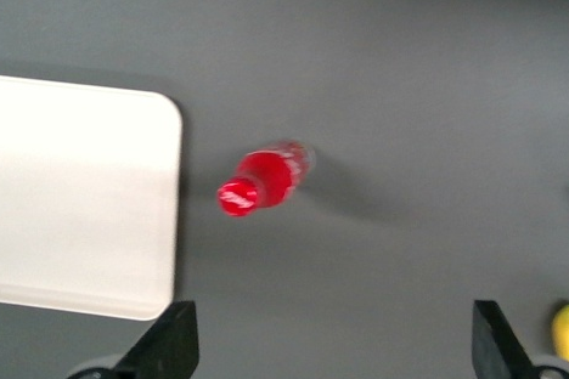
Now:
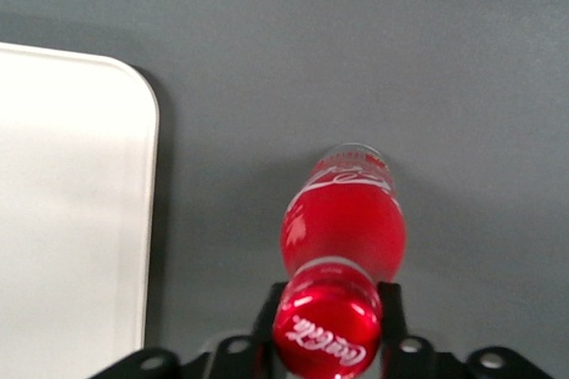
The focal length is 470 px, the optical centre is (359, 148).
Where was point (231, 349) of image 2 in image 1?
on the gripper
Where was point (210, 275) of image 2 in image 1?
[199, 219]
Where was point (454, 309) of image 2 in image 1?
[338, 237]
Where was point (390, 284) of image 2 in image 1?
on the gripper
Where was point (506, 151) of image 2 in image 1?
[363, 145]
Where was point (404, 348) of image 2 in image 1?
on the gripper
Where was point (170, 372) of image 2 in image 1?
on the gripper
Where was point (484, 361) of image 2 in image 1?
on the gripper
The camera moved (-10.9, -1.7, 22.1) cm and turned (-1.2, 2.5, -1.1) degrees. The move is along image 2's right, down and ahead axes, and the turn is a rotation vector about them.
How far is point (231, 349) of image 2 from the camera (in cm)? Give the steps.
In image 1: it moves with the camera, so can't triangulate
Estimated depth ≈ 10.8 cm
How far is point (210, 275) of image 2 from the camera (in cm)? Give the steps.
In image 1: (199, 219)
Lens distortion: small
Corrected for the turn = (199, 219) rotated by (1.2, -2.5, 1.1) degrees = (175, 207)
Parallax in y = 207 − 275 = -68 px
Pixels from centre = 207 − 148 = 59 px
Depth = (focal length × move down − pixels from centre × move ahead) ÷ parallax = (470 × (-1.7) − 59 × 22.1) ÷ (-68) = (-799 − 1303.9) ÷ (-68) = -2102.9 ÷ (-68) = 30.9 cm
